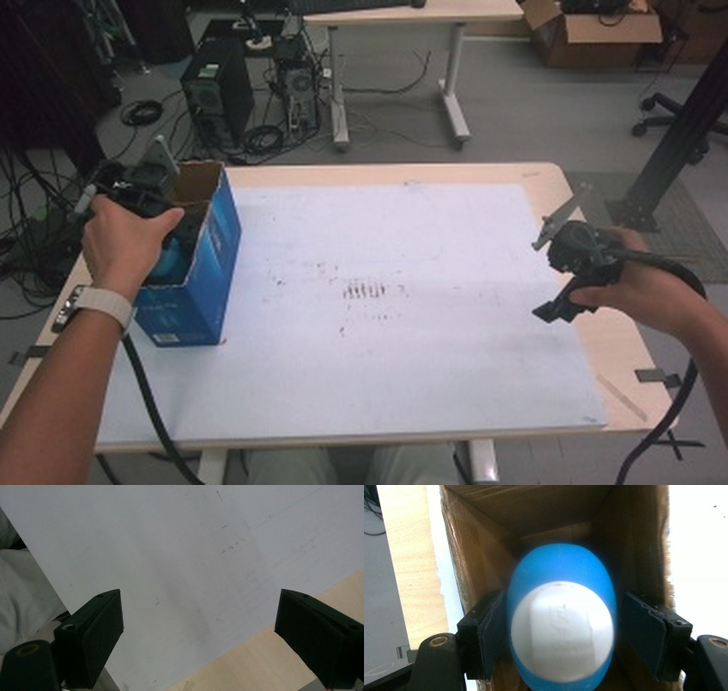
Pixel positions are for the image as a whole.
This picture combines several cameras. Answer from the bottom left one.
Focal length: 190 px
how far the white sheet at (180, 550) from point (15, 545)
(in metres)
approximately 0.439 meters
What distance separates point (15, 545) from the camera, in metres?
approximately 0.432 meters
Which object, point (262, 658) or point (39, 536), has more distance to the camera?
point (262, 658)
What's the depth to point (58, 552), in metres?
approximately 0.224 meters
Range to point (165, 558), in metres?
approximately 0.232 meters
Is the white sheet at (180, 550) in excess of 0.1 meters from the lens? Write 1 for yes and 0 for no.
1
